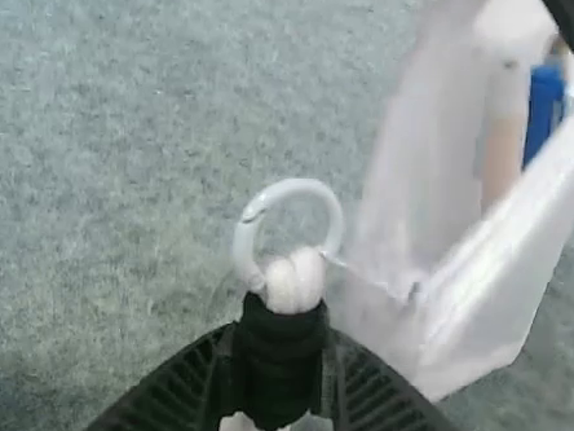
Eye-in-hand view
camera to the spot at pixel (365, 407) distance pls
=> 3.9 inches
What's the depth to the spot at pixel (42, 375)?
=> 8.3 inches
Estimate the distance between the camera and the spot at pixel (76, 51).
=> 13.1 inches
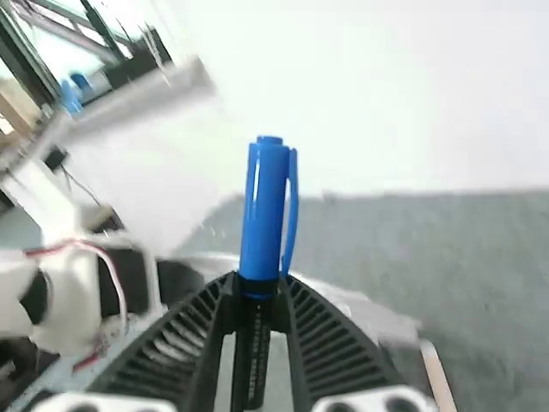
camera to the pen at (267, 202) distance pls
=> 4.8 inches
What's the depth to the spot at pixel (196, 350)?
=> 3.6 inches
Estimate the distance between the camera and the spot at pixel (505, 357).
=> 13.0 inches
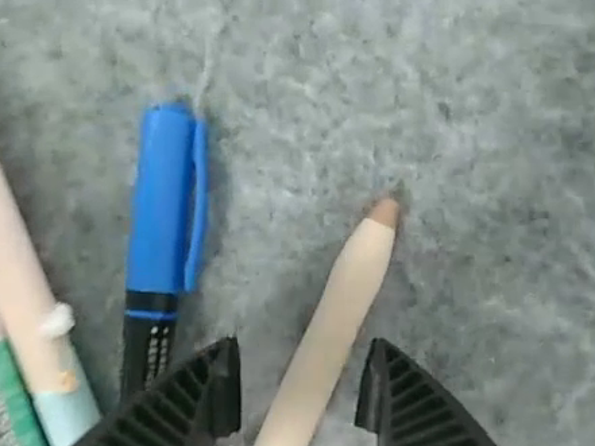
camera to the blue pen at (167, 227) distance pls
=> 5.3 inches
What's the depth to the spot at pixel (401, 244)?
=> 5.4 inches
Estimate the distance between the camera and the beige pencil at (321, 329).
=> 5.4 inches
